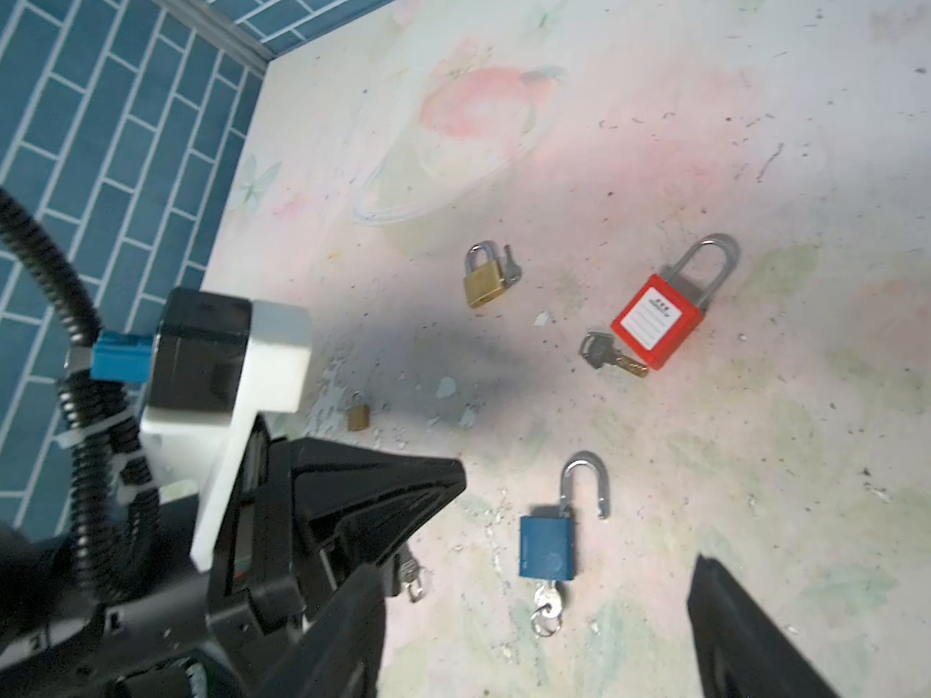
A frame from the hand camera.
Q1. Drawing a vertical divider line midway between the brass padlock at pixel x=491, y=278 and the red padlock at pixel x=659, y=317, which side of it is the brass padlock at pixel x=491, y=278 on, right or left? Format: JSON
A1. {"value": "left"}

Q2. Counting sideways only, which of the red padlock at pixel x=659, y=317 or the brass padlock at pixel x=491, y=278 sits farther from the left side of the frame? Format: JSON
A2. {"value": "the red padlock"}

